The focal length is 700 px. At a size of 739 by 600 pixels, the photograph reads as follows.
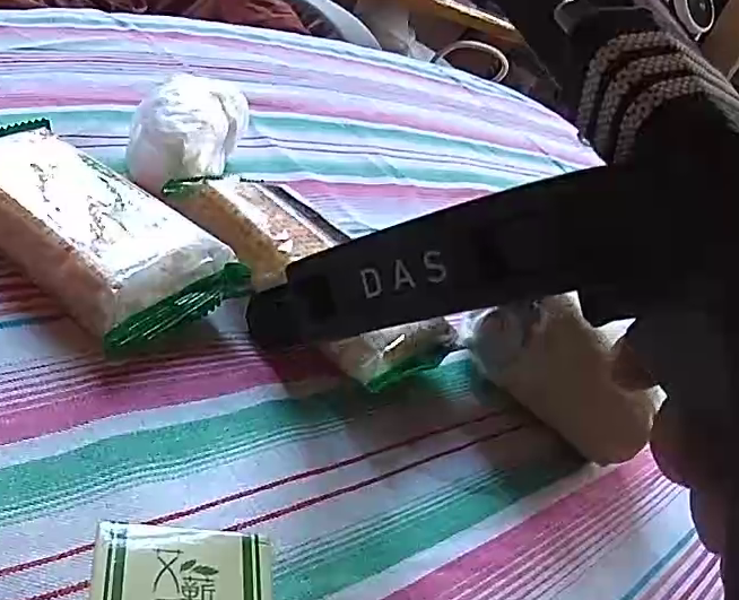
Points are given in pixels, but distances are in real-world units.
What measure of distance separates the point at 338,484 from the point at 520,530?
63 millimetres

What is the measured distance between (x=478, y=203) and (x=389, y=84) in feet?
1.413

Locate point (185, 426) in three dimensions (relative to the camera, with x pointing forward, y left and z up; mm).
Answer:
(169, 46, -32)

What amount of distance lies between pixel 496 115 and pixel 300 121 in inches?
11.39

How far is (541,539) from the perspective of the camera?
0.202 meters

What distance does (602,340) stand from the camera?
0.753 feet

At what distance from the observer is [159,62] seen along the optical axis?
14.68 inches

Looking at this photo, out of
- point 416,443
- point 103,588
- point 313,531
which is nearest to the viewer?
point 103,588

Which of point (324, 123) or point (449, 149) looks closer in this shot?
point (324, 123)

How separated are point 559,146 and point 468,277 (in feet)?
1.884

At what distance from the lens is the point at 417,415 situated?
218 mm

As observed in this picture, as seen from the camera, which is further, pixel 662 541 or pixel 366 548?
pixel 662 541

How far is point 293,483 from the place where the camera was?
17.1 cm

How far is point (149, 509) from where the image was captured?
143mm

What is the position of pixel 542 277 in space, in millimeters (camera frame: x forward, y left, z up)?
(120, -30, 5)

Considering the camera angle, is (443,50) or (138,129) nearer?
(138,129)

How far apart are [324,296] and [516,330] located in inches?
4.12

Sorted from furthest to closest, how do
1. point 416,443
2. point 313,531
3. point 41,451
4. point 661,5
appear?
point 416,443
point 313,531
point 41,451
point 661,5

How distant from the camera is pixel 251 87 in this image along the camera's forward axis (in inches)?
15.54

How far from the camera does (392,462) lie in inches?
7.67

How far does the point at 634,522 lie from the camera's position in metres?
0.237

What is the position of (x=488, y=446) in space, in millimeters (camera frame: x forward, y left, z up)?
(224, -40, -46)

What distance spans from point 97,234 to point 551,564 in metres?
0.164
